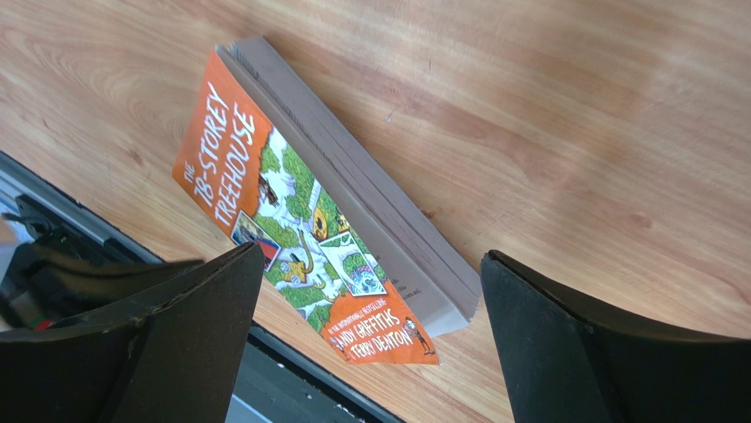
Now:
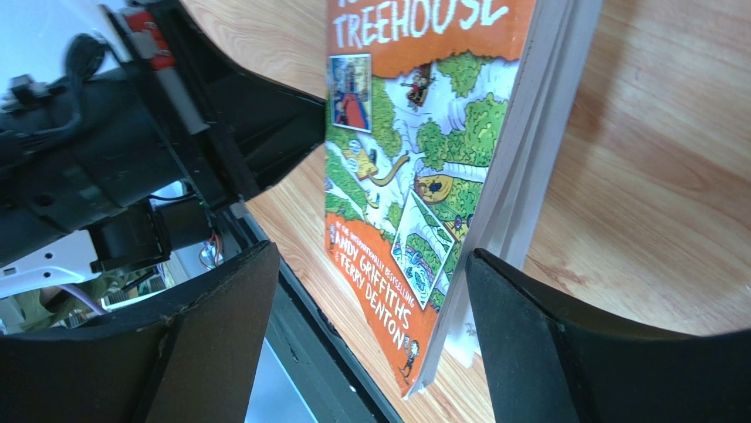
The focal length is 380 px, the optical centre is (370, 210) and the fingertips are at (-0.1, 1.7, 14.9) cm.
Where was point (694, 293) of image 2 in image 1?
[495, 205]
